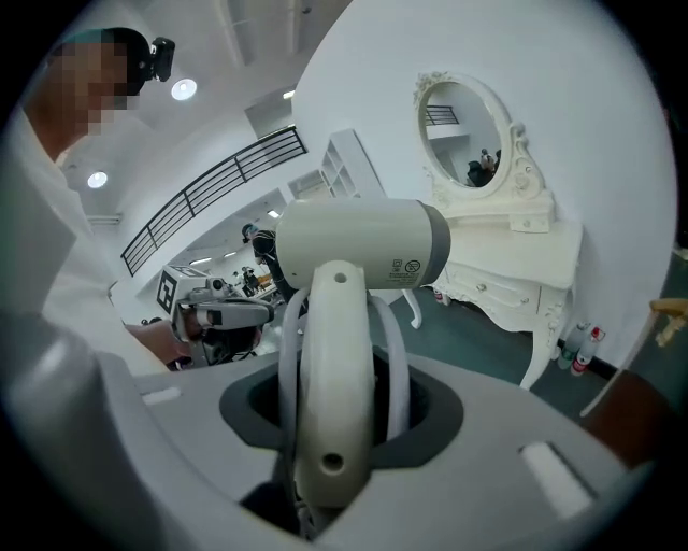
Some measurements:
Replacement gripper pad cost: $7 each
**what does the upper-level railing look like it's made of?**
It looks like dark painted metal bars.

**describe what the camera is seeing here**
A fisheye view of a bright white indoor space with a pale cylindrical device on an arm up front, an ornate white vanity with an oval mirror, a balcony with a dark railing, and a person in white on the left with a blurred face.

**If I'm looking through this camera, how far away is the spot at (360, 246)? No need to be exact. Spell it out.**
one hundred twelve millimetres

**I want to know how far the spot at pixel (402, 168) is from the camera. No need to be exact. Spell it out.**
one thousand one hundred twenty-seven millimetres

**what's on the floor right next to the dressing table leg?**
A couple of plastic bottles are standing on the floor beside the leg, near the wall.

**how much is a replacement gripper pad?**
$7 each

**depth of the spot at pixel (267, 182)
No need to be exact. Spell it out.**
three thousand four hundred millimetres

